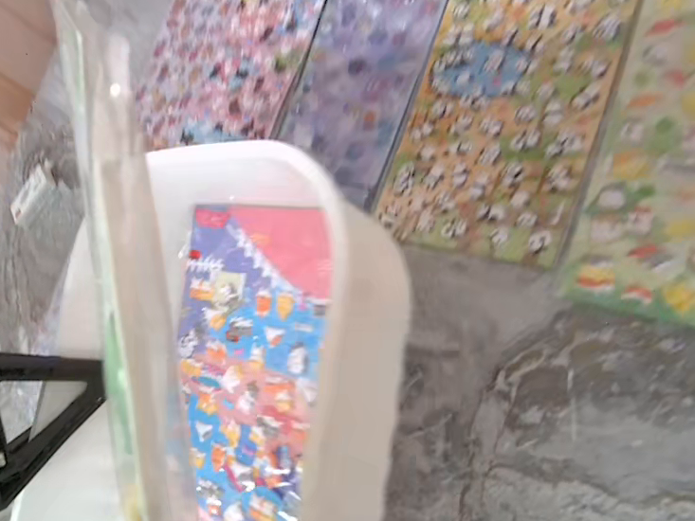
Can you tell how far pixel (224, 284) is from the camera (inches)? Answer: 12.8 inches.
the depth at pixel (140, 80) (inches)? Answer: 22.5 inches.
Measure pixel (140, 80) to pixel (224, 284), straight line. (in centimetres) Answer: 32.7 centimetres.
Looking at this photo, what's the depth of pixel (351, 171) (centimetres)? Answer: 40.8 centimetres.
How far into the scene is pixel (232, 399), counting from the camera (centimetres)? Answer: 31.0 centimetres.
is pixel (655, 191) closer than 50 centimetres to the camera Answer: Yes.
